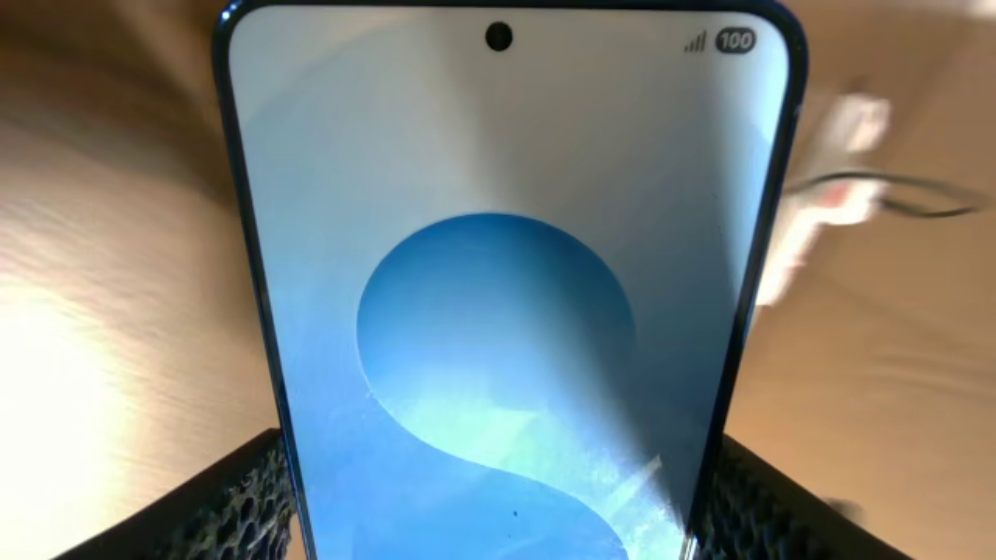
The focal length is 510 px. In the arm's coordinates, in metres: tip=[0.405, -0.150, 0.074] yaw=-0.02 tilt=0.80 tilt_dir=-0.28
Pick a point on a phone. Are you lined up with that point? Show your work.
Phone: at (509, 157)
Going straight down, the gripper lands at: (496, 459)
Offset right in the picture ≈ 0.006 m
Offset up in the picture ≈ 0.057 m
Picture right, in the arm's axes = (cos(yaw), sin(yaw)) = (cos(-0.02), sin(-0.02)) = (1.000, -0.020)
Picture up, in the arm's axes = (-sin(yaw), cos(yaw)) = (0.020, 1.000)
Move = offset right * picture right + offset up * picture up = 0.006 * (1.000, -0.020) + 0.057 * (0.020, 1.000) = (0.007, 0.057) m
Target = tip + move = (0.405, -0.150) + (0.007, 0.057) = (0.412, -0.093) m
Length of the move = sqrt(0.007^2 + 0.057^2) = 0.057 m
Lined up (within 0.02 m)? 0.057 >= 0.02, so no
